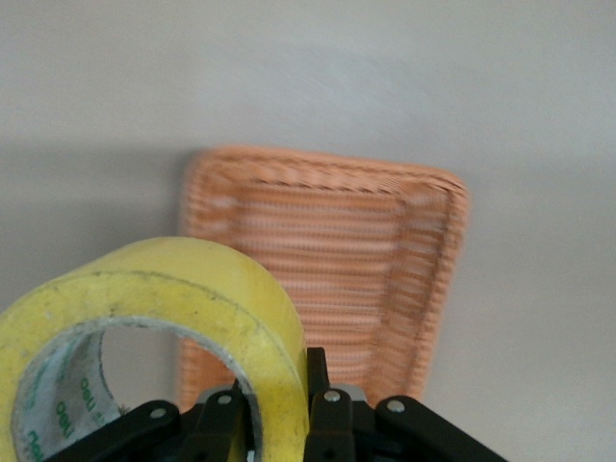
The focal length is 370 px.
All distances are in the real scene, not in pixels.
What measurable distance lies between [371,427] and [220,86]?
299 mm

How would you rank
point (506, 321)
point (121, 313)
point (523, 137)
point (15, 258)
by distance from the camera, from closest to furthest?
point (121, 313) < point (15, 258) < point (523, 137) < point (506, 321)

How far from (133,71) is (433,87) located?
0.886 feet

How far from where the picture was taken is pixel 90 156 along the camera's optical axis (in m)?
0.322

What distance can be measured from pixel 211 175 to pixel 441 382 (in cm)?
37.4

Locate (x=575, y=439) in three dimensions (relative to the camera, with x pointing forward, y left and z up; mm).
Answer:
(535, -383, -300)

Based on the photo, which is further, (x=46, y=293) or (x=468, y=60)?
(x=468, y=60)

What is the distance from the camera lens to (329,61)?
1.091 ft

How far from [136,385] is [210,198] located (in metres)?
0.230

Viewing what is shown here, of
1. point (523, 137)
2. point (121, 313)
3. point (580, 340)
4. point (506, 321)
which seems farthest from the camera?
point (580, 340)

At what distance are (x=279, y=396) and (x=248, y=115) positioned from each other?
0.898ft

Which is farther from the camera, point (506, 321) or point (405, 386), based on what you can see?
point (506, 321)

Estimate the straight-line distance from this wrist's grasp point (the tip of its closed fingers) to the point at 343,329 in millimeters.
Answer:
254

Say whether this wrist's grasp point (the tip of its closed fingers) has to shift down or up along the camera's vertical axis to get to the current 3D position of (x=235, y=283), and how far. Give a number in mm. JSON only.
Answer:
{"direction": "up", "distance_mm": 43}

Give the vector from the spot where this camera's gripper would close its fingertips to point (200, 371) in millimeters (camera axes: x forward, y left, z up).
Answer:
(189, 94, -72)

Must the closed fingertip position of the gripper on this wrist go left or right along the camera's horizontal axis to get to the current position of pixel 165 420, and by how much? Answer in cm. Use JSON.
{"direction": "left", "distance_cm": 3.1}

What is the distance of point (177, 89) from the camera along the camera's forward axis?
31.9cm

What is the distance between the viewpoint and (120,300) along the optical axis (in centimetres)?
10.4

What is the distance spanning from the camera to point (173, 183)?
1.116 ft

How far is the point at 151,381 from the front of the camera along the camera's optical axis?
1.292 ft

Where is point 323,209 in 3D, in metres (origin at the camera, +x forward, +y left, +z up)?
(0.365, -0.013, 0.023)

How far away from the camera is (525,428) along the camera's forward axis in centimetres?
51.1

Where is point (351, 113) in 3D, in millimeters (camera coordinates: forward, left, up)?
(349, -39, 112)

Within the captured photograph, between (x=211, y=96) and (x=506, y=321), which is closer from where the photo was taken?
(x=211, y=96)

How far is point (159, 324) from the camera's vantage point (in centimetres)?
10.6

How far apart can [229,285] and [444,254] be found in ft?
0.870

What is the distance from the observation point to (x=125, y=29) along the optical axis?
0.982ft
